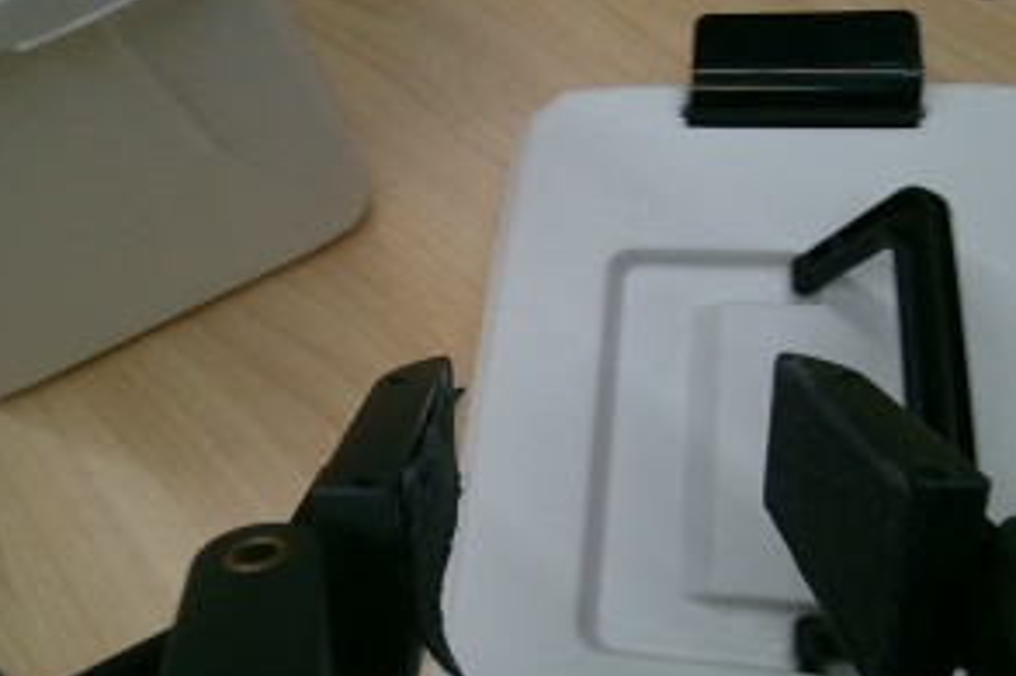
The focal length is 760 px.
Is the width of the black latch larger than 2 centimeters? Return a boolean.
True
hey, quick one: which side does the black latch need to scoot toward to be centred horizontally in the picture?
Left.
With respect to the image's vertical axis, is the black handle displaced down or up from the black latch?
Down.
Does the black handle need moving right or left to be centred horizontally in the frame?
Left.
